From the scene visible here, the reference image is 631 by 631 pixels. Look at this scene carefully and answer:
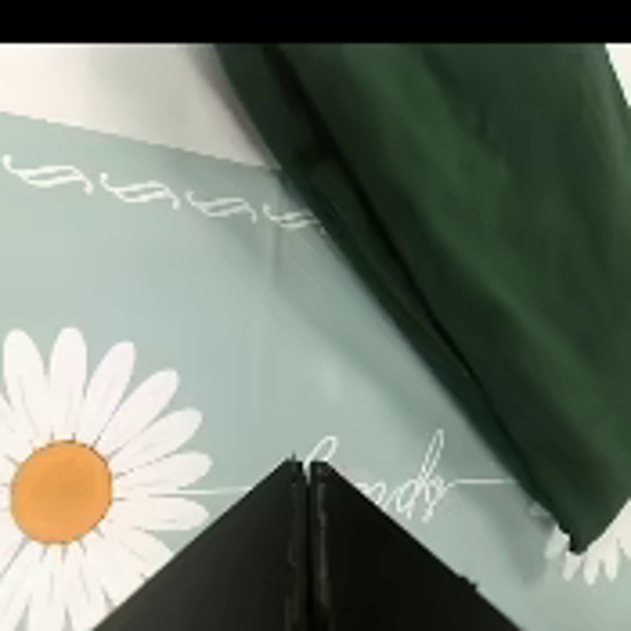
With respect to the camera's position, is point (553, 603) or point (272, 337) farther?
point (553, 603)

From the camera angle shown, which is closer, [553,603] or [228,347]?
[228,347]

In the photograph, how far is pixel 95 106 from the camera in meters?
0.320

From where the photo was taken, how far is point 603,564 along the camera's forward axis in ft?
1.608

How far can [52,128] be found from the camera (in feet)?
1.019

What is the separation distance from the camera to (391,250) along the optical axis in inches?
15.09

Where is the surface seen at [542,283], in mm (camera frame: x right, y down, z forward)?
(108, -15, 412)

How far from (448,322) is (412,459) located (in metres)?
0.068

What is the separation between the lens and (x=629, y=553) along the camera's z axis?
504 millimetres

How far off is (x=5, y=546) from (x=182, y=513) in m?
0.068

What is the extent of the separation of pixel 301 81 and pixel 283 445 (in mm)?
149

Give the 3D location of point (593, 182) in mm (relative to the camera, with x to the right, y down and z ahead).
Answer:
(131, -63, 412)

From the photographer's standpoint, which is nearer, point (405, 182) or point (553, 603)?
point (405, 182)

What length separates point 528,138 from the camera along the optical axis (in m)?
0.395

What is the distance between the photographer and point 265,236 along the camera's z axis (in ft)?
1.183

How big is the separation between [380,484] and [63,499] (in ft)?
0.485

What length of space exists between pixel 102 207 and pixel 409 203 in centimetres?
12.6

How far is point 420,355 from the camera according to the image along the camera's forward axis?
409 mm

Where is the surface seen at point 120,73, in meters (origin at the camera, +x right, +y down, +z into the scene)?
(-0.072, -0.089, 0.325)

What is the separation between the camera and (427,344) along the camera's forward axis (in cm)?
41.0

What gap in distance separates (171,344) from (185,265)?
0.104 ft
